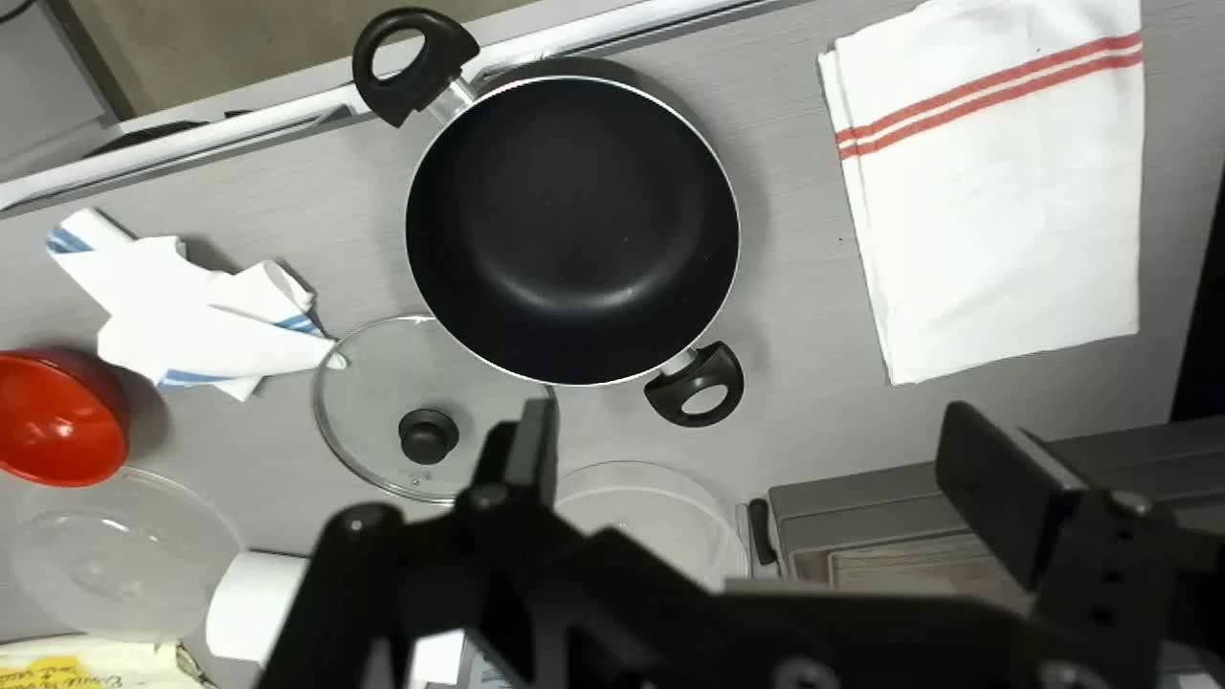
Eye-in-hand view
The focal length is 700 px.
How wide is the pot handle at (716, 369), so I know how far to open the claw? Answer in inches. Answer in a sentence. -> The estimated width of the pot handle at (716, 369) is 3.1 in.
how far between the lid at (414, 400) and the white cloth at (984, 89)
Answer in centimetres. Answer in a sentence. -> The Euclidean distance from the lid at (414, 400) to the white cloth at (984, 89) measures 57.6 cm.
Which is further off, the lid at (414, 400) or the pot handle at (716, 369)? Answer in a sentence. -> Measured from the camera, the farther of the lid at (414, 400) and the pot handle at (716, 369) is the lid.
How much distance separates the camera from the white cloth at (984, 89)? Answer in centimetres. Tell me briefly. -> The depth of the white cloth at (984, 89) is 53.8 cm.
